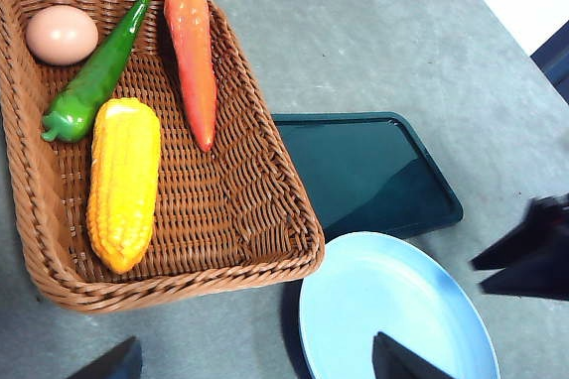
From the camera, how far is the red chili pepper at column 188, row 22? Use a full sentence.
The red chili pepper at column 188, row 22 appears at a camera distance of 39.0 centimetres.
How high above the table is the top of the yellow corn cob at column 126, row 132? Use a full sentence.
Measured up from the table, the highest point of the yellow corn cob at column 126, row 132 is at 6.1 centimetres.
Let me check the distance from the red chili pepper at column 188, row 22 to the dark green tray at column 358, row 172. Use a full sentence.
The 3D distance between the red chili pepper at column 188, row 22 and the dark green tray at column 358, row 172 comes to 23.2 centimetres.
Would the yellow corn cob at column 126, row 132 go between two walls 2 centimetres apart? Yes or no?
No.
